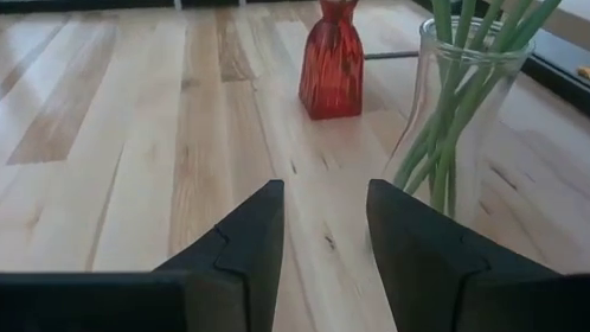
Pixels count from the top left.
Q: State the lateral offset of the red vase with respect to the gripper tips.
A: 2.7 centimeters right
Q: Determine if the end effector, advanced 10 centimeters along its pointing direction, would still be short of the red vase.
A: Yes
